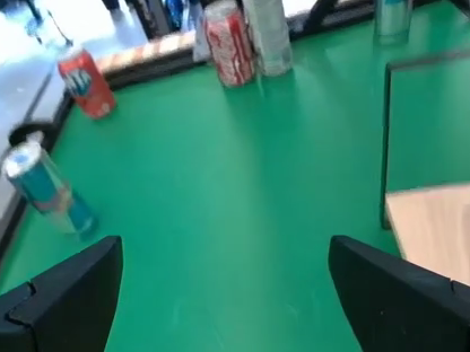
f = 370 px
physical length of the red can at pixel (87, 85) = 12.3 centimeters
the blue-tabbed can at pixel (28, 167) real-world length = 13.3 centimeters
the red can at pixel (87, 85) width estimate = 6.8 centimeters
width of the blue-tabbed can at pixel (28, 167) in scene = 4.6 centimeters
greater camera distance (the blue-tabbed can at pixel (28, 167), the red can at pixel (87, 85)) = the red can
